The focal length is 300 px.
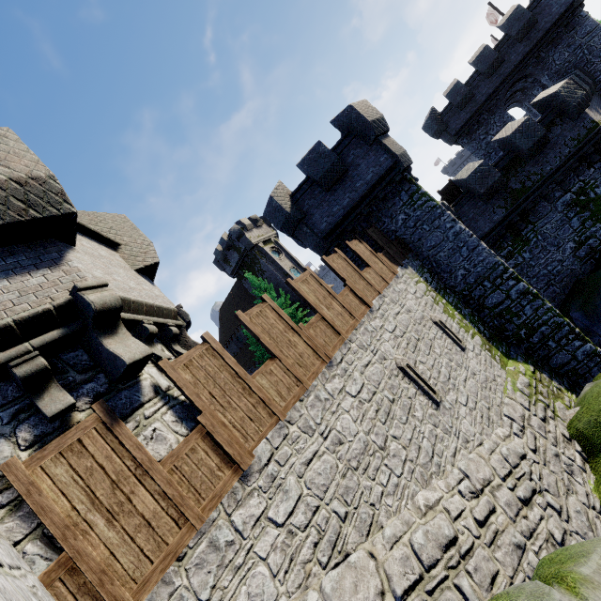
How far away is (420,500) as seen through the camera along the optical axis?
600cm

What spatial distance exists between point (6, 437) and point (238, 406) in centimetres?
297

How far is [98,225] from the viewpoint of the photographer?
25.0 feet

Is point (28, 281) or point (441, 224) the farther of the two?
point (441, 224)

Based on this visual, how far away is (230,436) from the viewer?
4.87m

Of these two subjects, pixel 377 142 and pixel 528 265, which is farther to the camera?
pixel 528 265

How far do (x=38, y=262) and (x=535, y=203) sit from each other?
22357mm

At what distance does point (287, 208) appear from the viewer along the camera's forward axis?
1391cm

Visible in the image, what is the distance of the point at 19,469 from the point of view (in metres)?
3.46

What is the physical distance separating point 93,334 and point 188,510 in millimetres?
2810

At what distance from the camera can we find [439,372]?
917 cm

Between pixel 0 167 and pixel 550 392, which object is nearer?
pixel 0 167

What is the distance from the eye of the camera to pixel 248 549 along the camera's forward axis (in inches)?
164

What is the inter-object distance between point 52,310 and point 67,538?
2792 millimetres

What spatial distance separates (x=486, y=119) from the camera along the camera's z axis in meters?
25.1

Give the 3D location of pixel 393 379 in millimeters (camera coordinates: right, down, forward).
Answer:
(2451, 2082, 7883)

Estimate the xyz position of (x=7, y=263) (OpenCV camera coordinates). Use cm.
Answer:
(-424, -54, 434)

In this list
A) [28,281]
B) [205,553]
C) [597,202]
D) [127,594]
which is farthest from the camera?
[597,202]

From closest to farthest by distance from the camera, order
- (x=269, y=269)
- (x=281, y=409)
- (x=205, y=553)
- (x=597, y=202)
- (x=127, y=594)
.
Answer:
(x=127, y=594) < (x=205, y=553) < (x=281, y=409) < (x=597, y=202) < (x=269, y=269)

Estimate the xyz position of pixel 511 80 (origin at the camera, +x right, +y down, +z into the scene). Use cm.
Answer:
(1639, -1712, 2336)

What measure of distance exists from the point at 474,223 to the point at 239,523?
18925mm

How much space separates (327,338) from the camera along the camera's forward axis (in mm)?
7492

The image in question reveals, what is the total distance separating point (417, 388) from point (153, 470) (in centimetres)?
660
